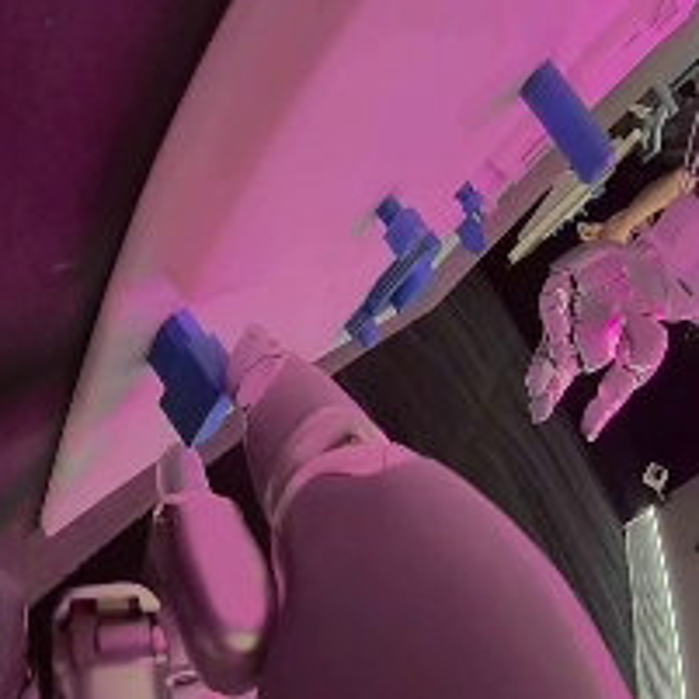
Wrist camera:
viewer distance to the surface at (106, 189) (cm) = 8.6
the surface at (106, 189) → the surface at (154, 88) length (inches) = 0.7
